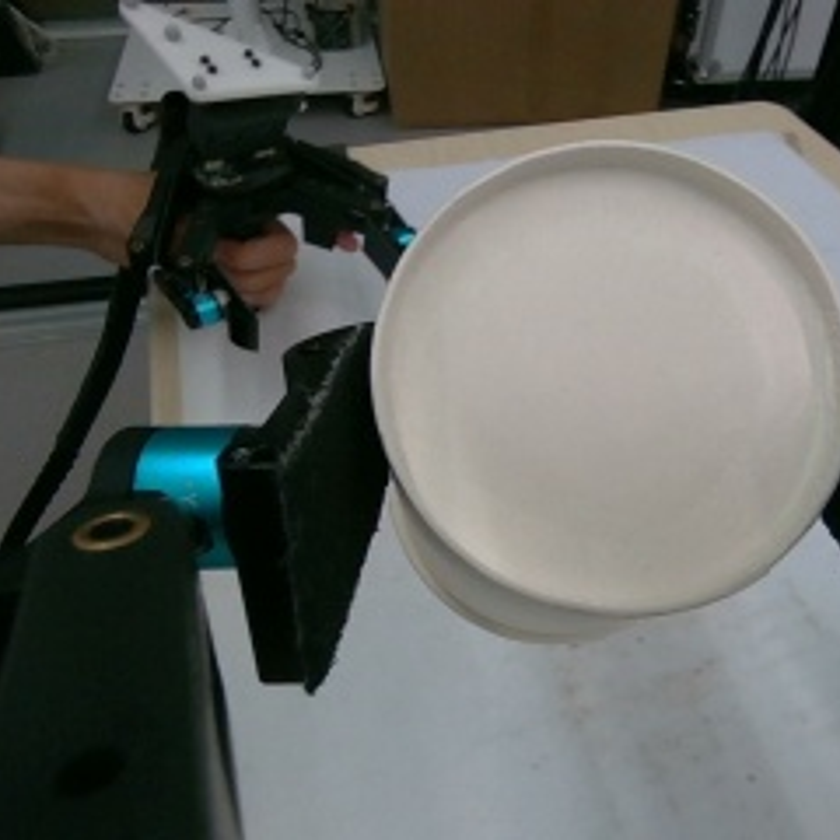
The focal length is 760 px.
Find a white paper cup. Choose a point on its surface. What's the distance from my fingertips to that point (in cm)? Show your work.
Where the fingertips would meet: at (595, 463), depth ~ 11.2 cm
White paper cup: at (614, 348), depth ~ 9.7 cm
Ahead = object depth - fingertip depth = 9.7 - 11.2 = -1.5 cm
Right of the fingertips ~ 0.1 cm
Down from the fingertips ~ -1.6 cm
Distance = sqrt(ahead**2 + right**2 + down**2) = sqrt((-1.5)**2 + 0.1**2 + (-1.6)**2) = 2.2 cm
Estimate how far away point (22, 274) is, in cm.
155.3
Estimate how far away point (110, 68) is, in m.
2.27
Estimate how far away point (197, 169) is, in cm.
37.0
